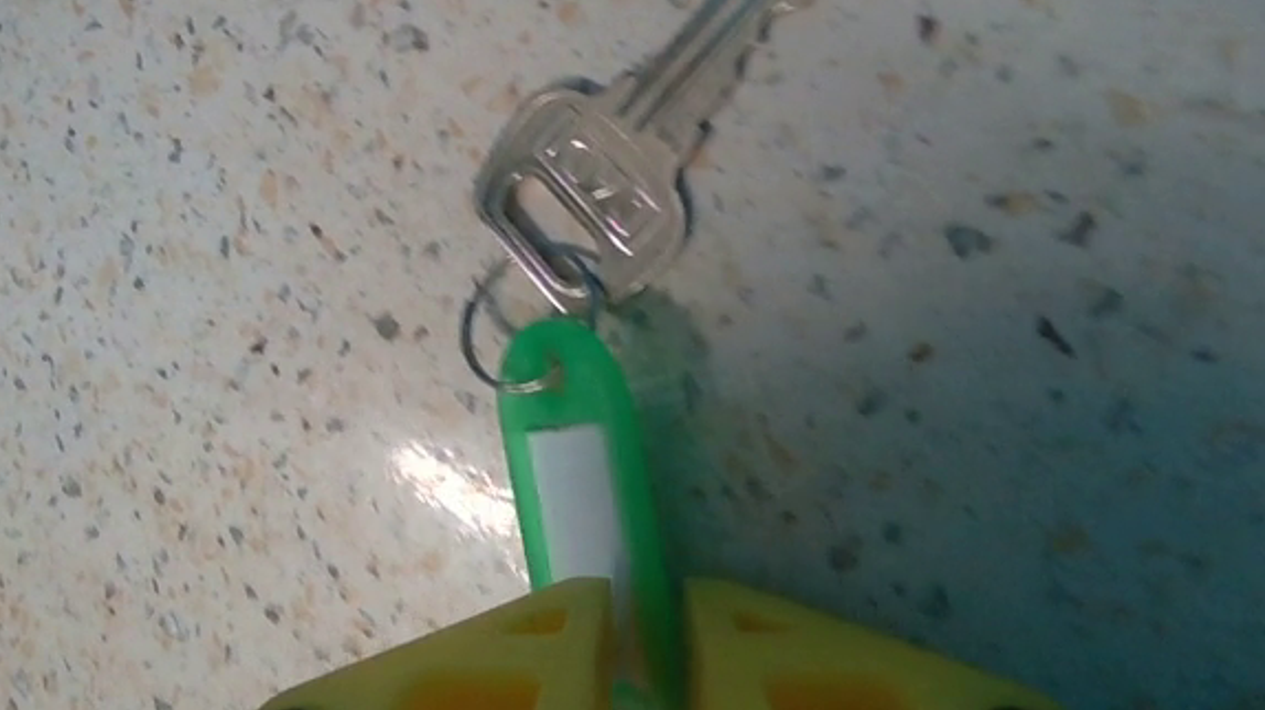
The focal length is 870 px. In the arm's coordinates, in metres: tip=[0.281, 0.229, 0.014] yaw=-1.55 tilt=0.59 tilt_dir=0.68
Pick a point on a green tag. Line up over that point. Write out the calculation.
Green tag: at (571, 479)
Where the gripper would land: (646, 620)
Offset right in the image ≈ -0.008 m
Offset up in the image ≈ 0.015 m
Image right, in the arm's axes = (cos(yaw), sin(yaw)) = (cos(-1.55), sin(-1.55)) = (0.021, -1.000)
Image up, in the arm's axes = (-sin(yaw), cos(yaw)) = (1.000, 0.021)
Move = offset right × image right + offset up × image up = -0.008 × (0.021, -1.000) + 0.015 × (1.000, 0.021) = (0.015, 0.008) m
Target = tip + move = (0.281, 0.229) + (0.015, 0.008) = (0.296, 0.237) m
Distance to move = √(0.015² + 0.008²) = 0.017 m
Lined up to begin with (within 0.02 m)? 0.017 < 0.02, so yes
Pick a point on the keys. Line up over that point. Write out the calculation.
Keys: at (653, 137)
Where the gripper would land: (646, 620)
Offset right in the image ≈ 0.000 m
Offset up in the image ≈ 0.052 m
Image right, in the arm's axes = (cos(yaw), sin(yaw)) = (cos(-1.55), sin(-1.55)) = (0.021, -1.000)
Image up, in the arm's axes = (-sin(yaw), cos(yaw)) = (1.000, 0.021)
Move = offset right × image right + offset up × image up = 0.000 × (0.021, -1.000) + 0.052 × (1.000, 0.021) = (0.052, 0.001) m
Target = tip + move = (0.281, 0.229) + (0.052, 0.001) = (0.333, 0.230) m
Distance to move = √(0.052² + 0.001²) = 0.052 m
Lined up to begin with (within 0.02 m)? 0.052 ≥ 0.02, so no
